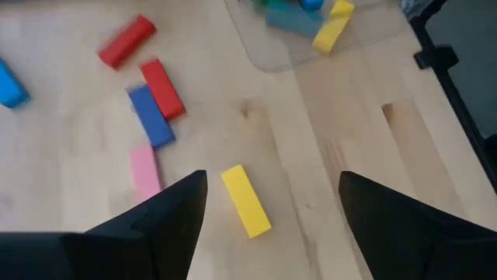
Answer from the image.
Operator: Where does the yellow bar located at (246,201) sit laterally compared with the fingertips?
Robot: Left by 1.5 centimeters.
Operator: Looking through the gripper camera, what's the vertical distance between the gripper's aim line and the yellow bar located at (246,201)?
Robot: Down by 9.0 centimeters.
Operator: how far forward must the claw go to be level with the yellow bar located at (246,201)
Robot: Around 12.5 centimeters.
